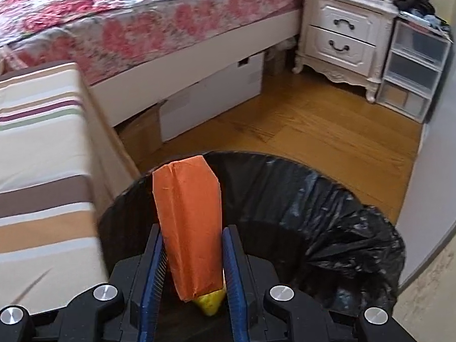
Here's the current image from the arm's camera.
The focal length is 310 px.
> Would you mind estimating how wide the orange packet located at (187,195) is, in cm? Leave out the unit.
2.3
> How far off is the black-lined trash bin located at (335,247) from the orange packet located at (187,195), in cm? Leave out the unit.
21.7
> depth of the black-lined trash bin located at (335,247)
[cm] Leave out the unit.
26.7
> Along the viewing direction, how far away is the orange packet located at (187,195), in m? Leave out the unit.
0.115
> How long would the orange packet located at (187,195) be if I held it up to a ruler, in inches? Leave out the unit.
2.0
